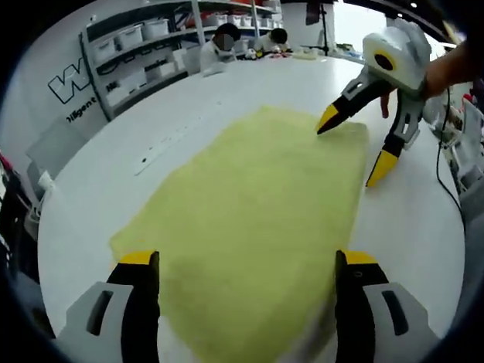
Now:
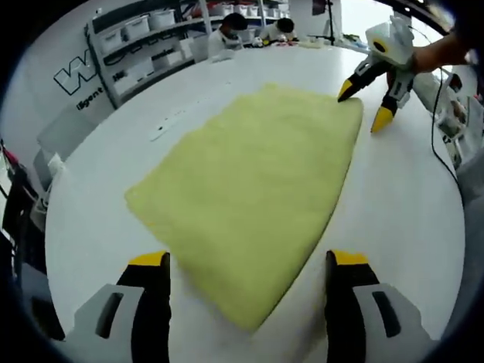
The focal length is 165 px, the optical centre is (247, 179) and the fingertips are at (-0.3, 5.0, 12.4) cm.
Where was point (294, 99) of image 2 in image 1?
[290, 126]
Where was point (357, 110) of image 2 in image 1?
[361, 137]
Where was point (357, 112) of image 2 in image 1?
[361, 141]
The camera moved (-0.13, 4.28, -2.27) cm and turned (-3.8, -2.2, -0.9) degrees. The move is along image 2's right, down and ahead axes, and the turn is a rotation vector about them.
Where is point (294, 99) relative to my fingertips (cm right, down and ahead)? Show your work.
Same point in image 1: (290, 126)
Lens distortion: too large to triangulate
Depth ≈ 26.7 cm
Right of the camera ≈ 8.7 cm
Down from the camera ≈ -14.7 cm
Offset = (right, down, depth) - fingertips = (8.7, -14.7, 26.7) - (-0.3, 5.0, 12.4) = (9.0, -19.7, 14.3) cm
Would closing now pinch that exact spot? no
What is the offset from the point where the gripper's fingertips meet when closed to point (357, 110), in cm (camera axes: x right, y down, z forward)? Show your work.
Same point in image 1: (361, 137)
Lens distortion: too large to triangulate
Depth ≈ 21.4 cm
Right of the camera ≈ 18.6 cm
Down from the camera ≈ -11.7 cm
Offset = (right, down, depth) - fingertips = (18.6, -11.7, 21.4) - (-0.3, 5.0, 12.4) = (18.9, -16.7, 9.0) cm
Would closing now pinch that exact spot? no
